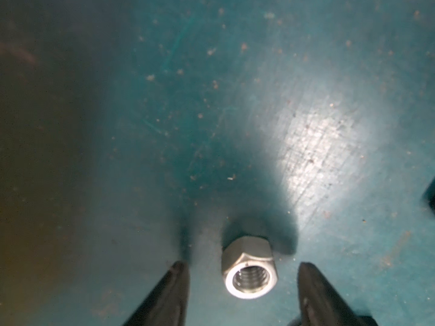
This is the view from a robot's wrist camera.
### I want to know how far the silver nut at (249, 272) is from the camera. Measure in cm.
About 9.4 centimetres.

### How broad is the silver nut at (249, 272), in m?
About 0.023 metres.

